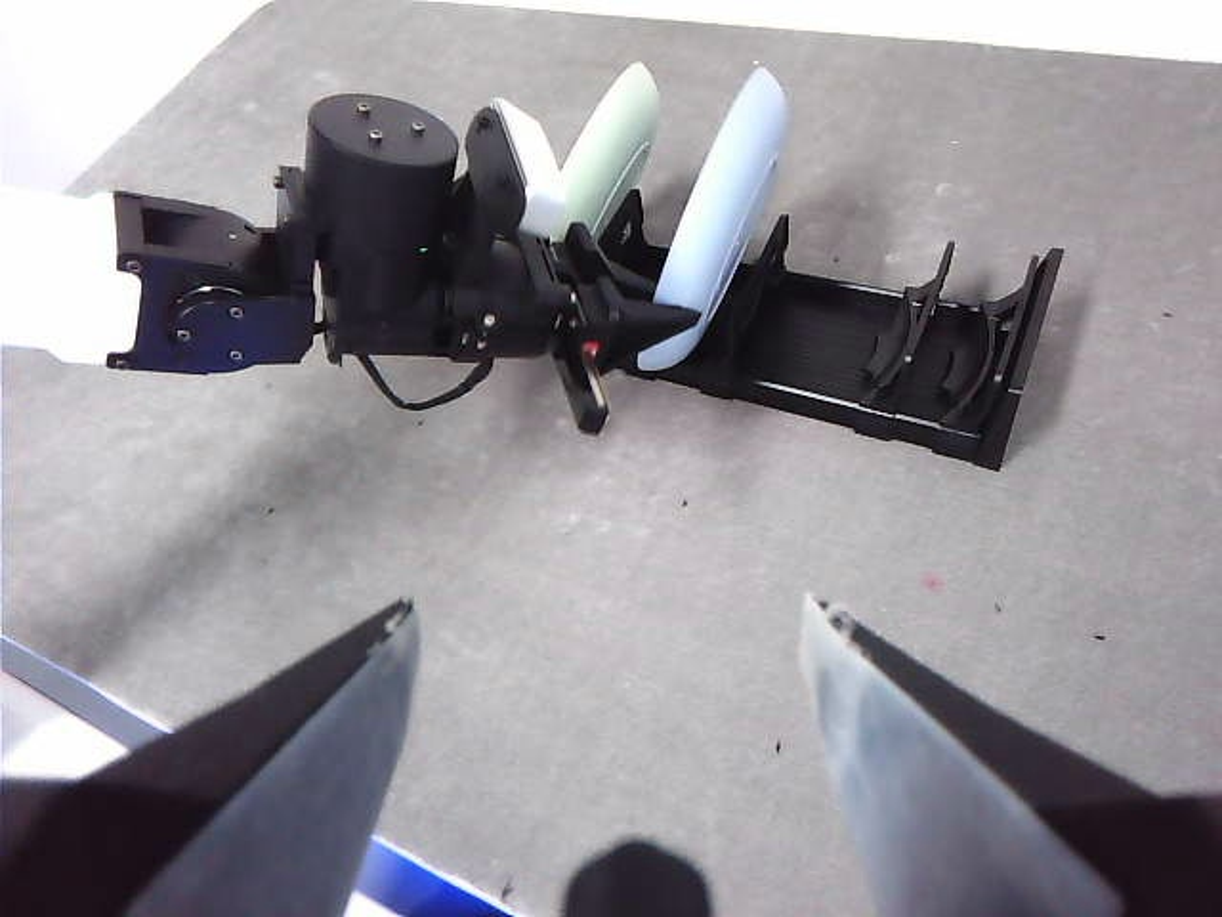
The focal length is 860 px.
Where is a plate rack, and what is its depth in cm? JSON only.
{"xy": [898, 363], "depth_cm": 56.0}
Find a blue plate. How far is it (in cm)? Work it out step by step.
Pixel: (724, 182)
Edges: (660, 370), (775, 76)
Apparent size = √((775 - 660)² + (370 - 76)²) = 316 px
Actual size ≈ 17.9 cm
Distance from the camera = focal length × actual size / apparent size = 860 × 17.9 / 316 = 48.7 cm
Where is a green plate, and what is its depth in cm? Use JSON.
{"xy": [611, 138], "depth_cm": 53.0}
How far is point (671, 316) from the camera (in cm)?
47.8
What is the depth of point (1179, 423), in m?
0.532
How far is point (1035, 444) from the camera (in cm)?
54.2
